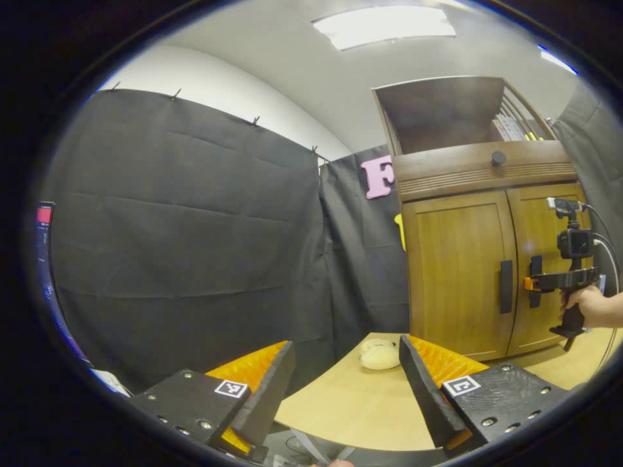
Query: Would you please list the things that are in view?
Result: In view are a wooden cabinet, a light wooden table, a pale rounded object, black curtains, a pink letter F, a ceiling light, gripper jaws, and a hand holding a black device.
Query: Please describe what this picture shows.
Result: The picture is a wide-angle view from between two gripper jaws, facing a room with dark curtains, a light wooden surface and a wooden cabinet, beside which a hand holds a black device.
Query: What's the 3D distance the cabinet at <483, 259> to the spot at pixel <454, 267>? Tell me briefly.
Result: Somewhere around 4.9 centimetres.
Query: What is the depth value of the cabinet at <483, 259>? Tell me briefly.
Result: Approximately 22.9 centimetres.
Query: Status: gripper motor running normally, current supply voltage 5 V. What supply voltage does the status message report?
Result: The reported supply voltage is 5 V.
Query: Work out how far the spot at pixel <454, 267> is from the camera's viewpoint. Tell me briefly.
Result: Its depth is about 25.4 centimetres.
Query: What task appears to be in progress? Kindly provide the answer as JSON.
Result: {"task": "using a hand-held gripper device at the handle of a wooden cabinet door"}
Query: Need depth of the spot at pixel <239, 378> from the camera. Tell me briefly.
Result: Maybe 7.6 centimetres.
